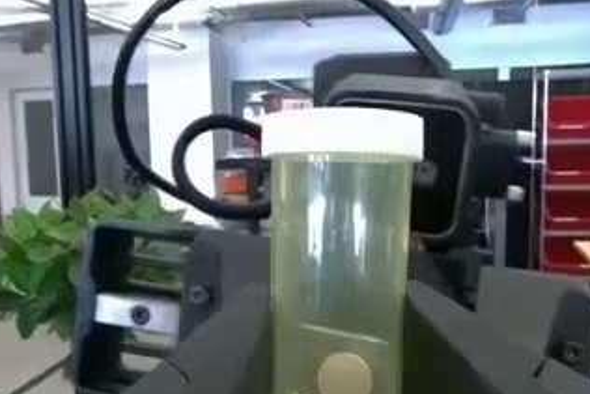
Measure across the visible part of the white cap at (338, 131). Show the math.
Real span: about 2.6 cm
Endpoints: (262, 130), (422, 134)
Apparent span = sqrt((422 - 262)^2 + (134 - 130)^2) = 160 px
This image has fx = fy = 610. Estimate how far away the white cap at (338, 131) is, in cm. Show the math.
Distance = focal length * real span / apparent span = 610 * 2.6 / 160 = 9.9 cm
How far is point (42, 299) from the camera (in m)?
0.601
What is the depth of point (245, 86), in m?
5.044
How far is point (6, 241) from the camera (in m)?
0.572
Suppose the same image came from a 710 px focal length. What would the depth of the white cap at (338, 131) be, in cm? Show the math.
Distance = focal length * real span / apparent span = 710 * 2.6 / 160 = 11.5 cm
